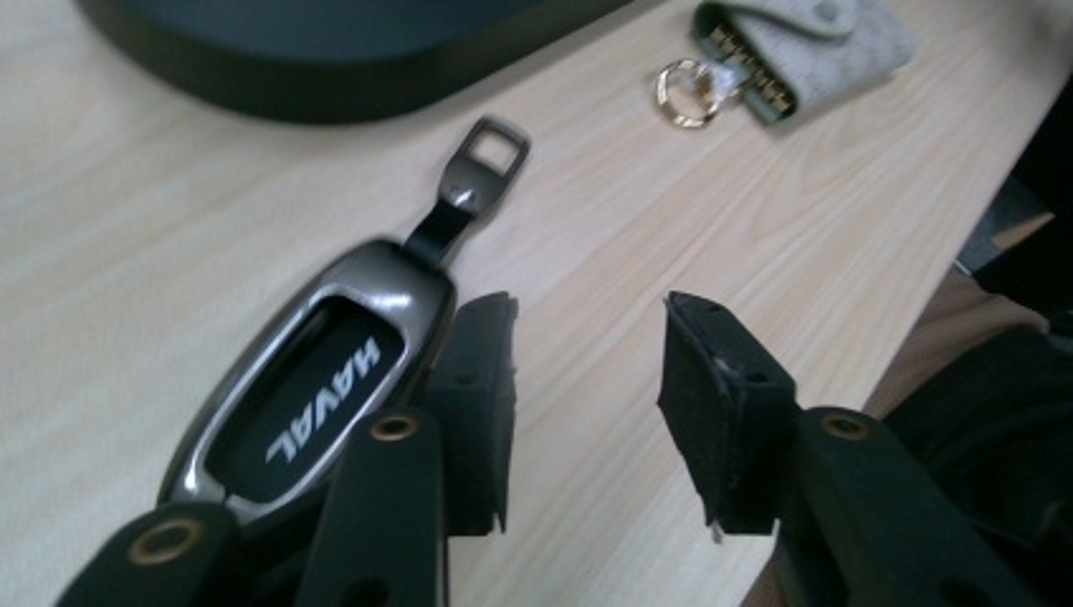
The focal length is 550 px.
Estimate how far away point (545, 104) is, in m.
0.211
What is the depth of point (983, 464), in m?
0.254
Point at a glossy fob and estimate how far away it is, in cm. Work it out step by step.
Position in the image: (332, 362)
Endpoints: (307, 284), (411, 388)
Size in the image = √((411 − 307)² + (388 − 284)²) = 147 px
Actual size ≈ 3.8 cm
Distance from the camera = focal length × actual size ÷ size in the image = 550 × 3.8 ÷ 147 = 14.2 cm
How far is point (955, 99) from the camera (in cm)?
29.5
